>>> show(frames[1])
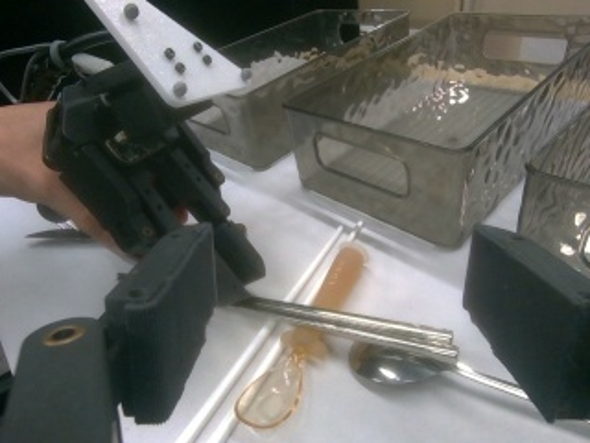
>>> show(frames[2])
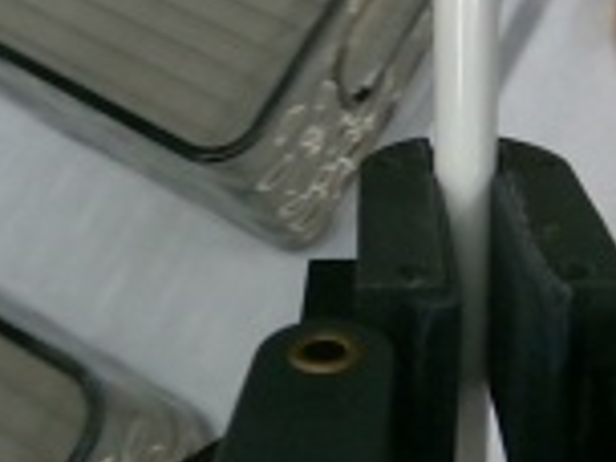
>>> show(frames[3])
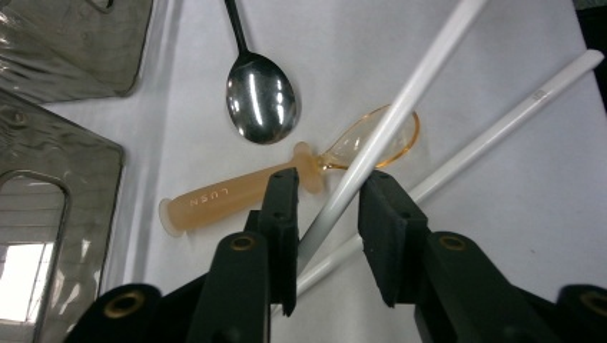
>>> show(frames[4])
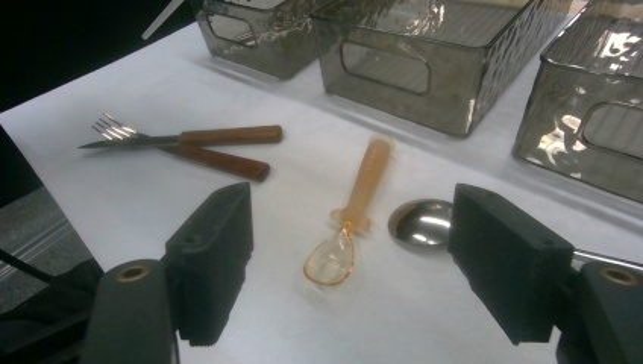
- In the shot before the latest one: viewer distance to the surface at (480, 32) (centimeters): 15.7
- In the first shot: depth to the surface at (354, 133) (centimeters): 26.4
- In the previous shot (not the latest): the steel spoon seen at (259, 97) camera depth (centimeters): 16.6
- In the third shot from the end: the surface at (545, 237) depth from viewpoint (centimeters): 8.2
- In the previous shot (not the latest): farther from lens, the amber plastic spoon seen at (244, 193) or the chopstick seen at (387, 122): amber plastic spoon
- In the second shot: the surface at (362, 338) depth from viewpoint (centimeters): 7.4
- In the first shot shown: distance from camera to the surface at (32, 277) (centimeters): 32.3
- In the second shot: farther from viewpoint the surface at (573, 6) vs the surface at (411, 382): surface at (573, 6)
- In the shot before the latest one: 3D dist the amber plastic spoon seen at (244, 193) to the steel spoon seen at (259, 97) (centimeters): 5.3
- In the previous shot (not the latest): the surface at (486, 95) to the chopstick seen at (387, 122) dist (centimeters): 8.8
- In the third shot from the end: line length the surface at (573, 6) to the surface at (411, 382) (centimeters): 20.1
